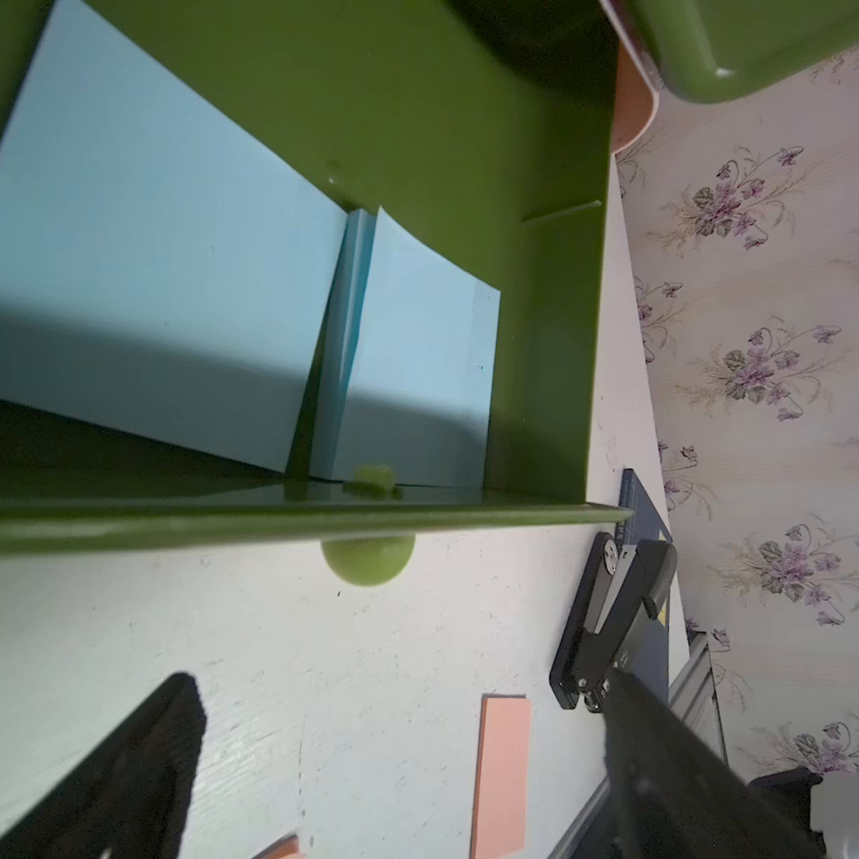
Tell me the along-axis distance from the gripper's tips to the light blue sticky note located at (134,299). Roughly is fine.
5 centimetres along the approach axis.
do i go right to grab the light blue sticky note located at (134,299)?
No.
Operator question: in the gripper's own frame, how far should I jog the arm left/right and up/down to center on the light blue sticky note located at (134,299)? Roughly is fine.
You'd move 6 centimetres left and 6 centimetres up.
